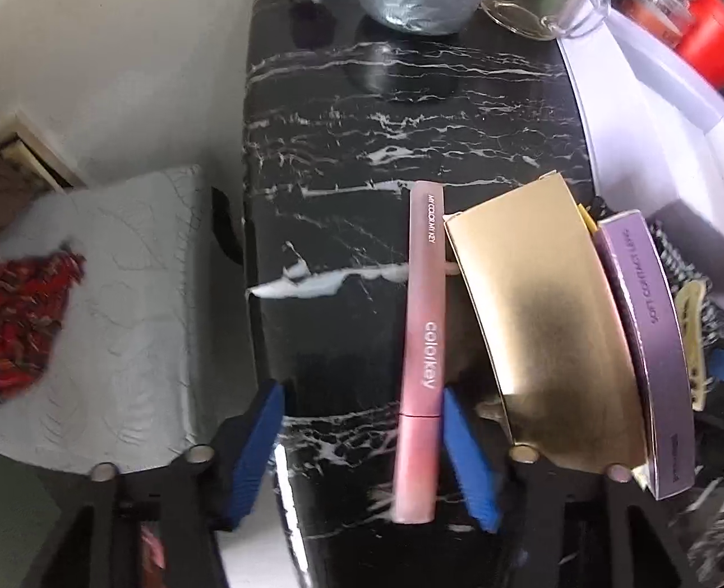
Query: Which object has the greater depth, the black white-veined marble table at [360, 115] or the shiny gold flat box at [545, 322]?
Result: black white-veined marble table
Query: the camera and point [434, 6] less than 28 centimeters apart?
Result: yes
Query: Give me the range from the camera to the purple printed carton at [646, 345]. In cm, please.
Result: 7.1
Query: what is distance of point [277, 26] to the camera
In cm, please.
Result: 18.0
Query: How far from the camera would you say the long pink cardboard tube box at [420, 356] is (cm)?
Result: 12.1
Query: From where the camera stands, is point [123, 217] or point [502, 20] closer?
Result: point [502, 20]
